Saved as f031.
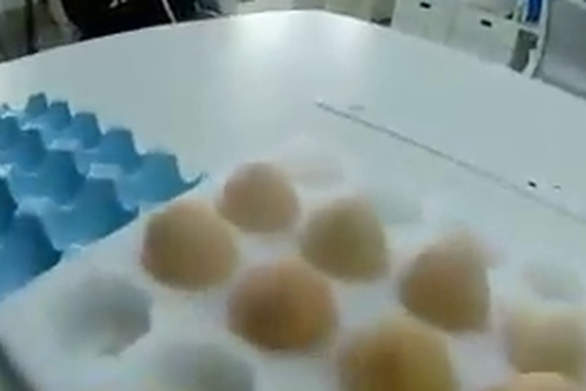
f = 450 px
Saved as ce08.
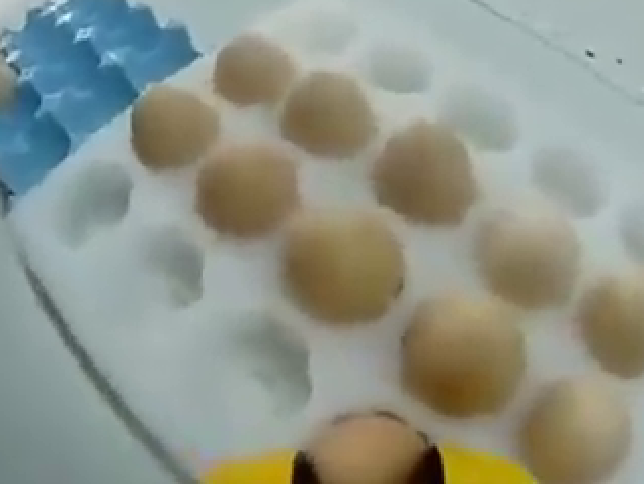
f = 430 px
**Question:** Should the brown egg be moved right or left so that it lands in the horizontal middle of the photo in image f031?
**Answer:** Right

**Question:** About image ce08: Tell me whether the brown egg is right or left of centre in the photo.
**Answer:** Right

